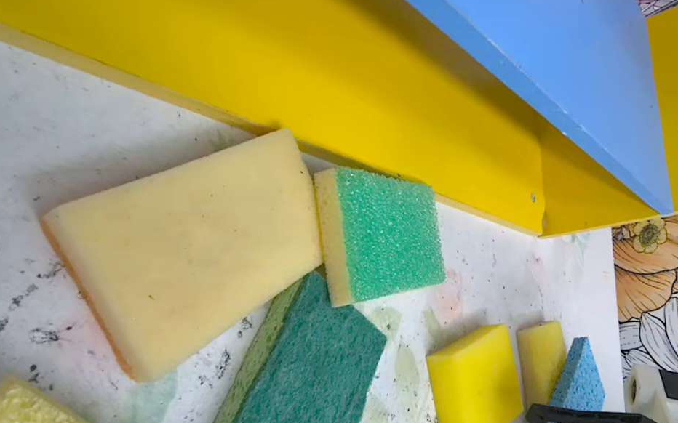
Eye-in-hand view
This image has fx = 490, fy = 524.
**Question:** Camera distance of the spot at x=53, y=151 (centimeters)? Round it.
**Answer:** ~23 cm

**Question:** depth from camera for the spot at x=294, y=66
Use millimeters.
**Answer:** ~303 mm

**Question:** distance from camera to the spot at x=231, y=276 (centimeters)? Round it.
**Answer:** ~24 cm

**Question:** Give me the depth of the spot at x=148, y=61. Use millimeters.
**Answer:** ~245 mm

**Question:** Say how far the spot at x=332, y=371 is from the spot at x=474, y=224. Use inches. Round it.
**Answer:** ~9 in

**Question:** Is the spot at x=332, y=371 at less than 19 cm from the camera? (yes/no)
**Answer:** no

